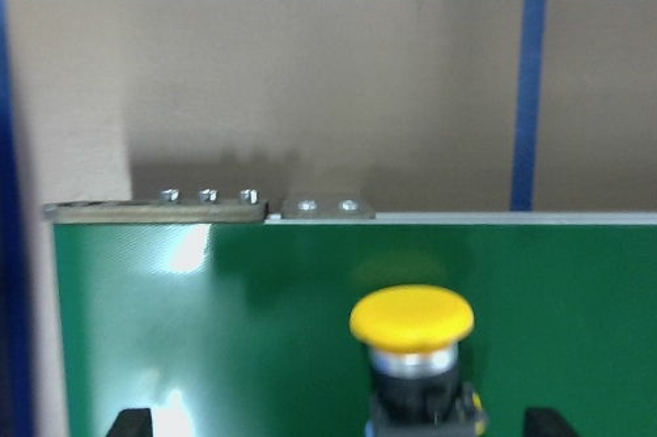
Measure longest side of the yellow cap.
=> 43 mm
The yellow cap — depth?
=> 211 mm
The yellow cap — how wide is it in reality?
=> 24 mm
